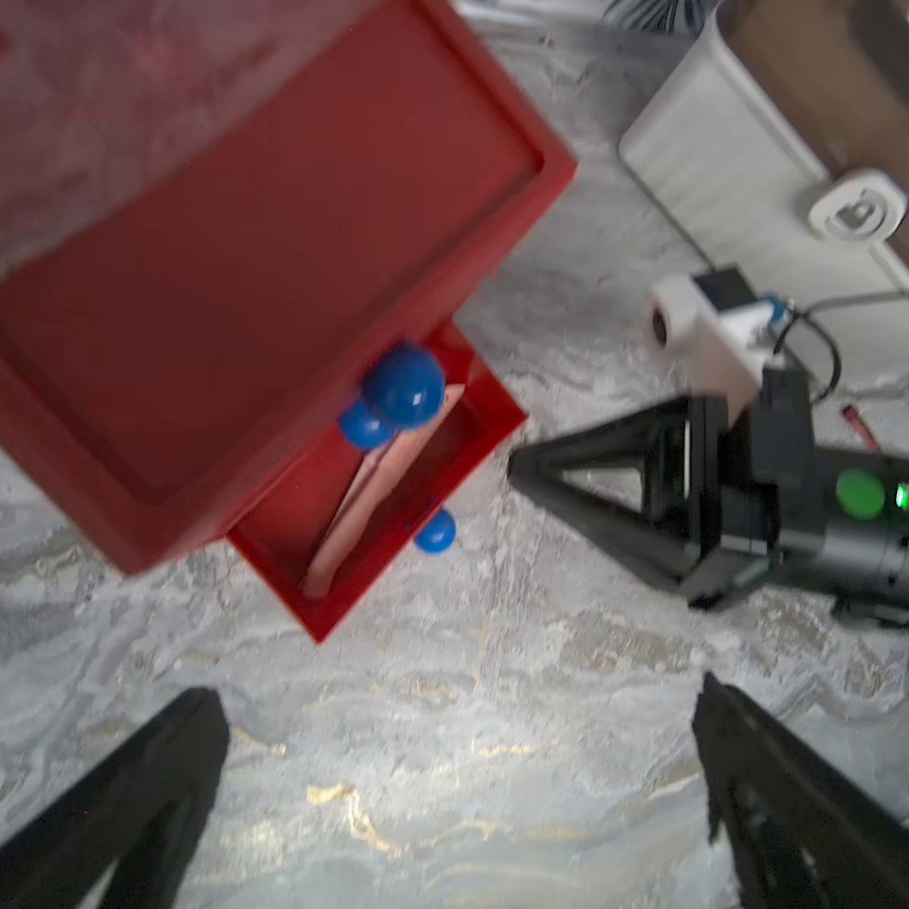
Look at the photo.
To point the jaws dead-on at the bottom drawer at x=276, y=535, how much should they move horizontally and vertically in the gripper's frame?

12.3 cm to the left, then 11.8 cm down

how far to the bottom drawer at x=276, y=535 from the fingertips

26.6 cm

